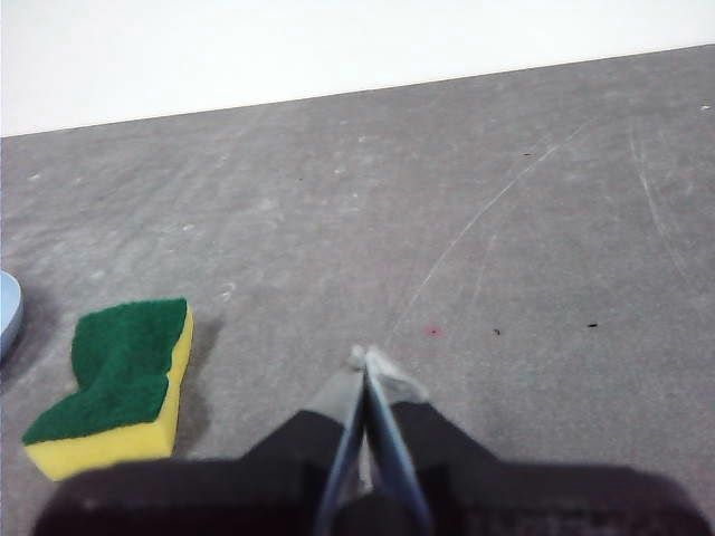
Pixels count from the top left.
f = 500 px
Operator: how much farther is the point at <544, 402> compared to the point at <369, 431>
Robot: around 138 millimetres
Operator: the depth at the point at <245, 389>?
Robot: around 290 millimetres
Operator: Order the point at <80, 37> and the point at <202, 363> by distance to the camera: which is closest?
Robot: the point at <202, 363>
